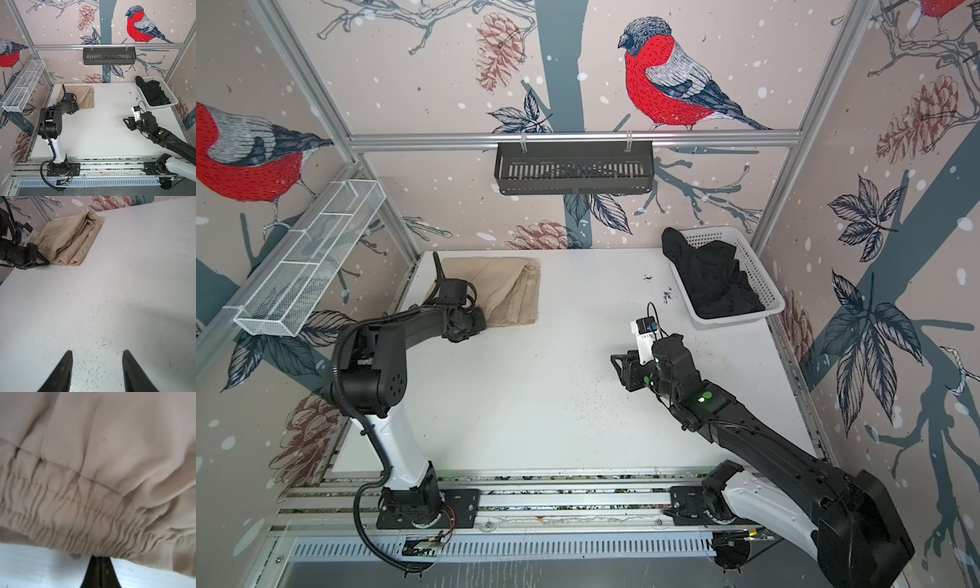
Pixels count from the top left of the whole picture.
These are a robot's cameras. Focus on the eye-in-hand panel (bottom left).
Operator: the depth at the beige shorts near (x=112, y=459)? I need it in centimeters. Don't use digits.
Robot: Seven centimetres
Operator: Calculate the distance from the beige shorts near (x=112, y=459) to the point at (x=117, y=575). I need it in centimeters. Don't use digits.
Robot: Ten centimetres
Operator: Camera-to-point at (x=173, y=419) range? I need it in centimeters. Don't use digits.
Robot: Seven centimetres
